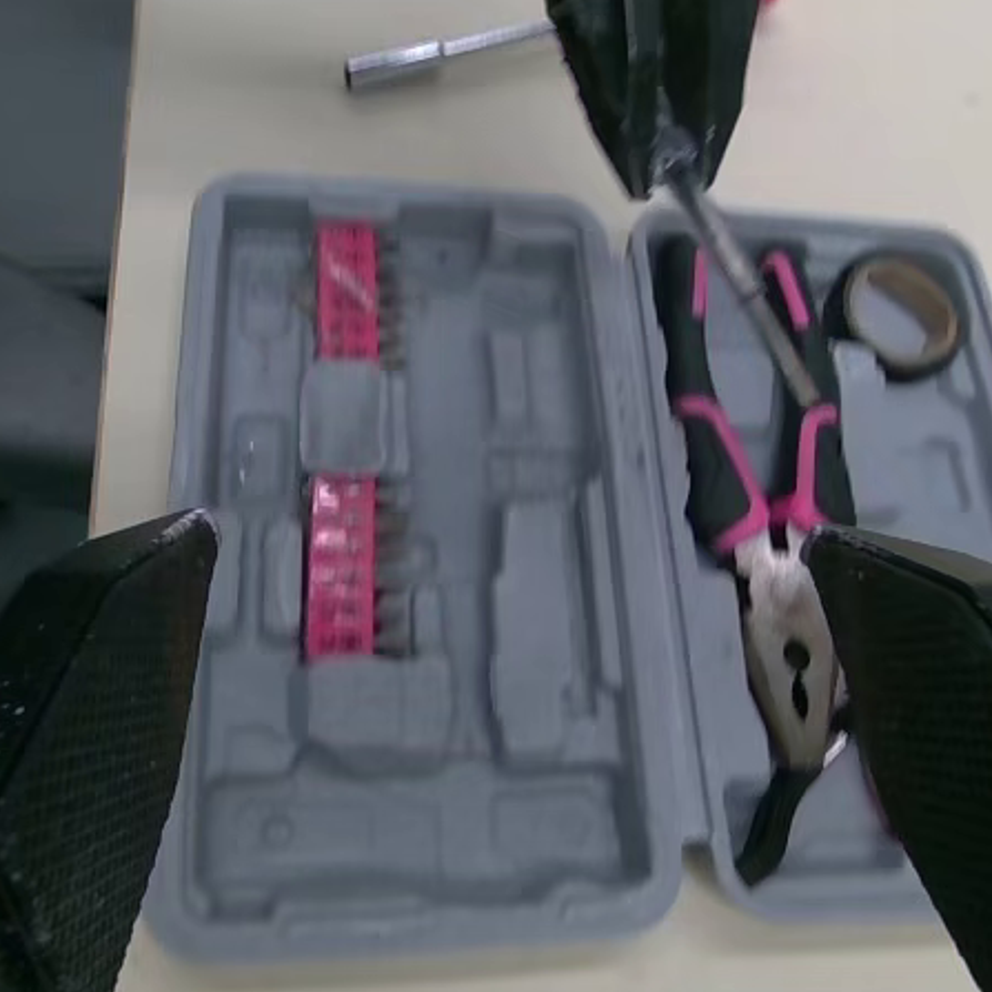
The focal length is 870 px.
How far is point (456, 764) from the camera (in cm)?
21.1
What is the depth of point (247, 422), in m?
0.238
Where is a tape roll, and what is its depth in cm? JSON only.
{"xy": [897, 278], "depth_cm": 28.0}
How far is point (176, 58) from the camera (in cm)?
29.4
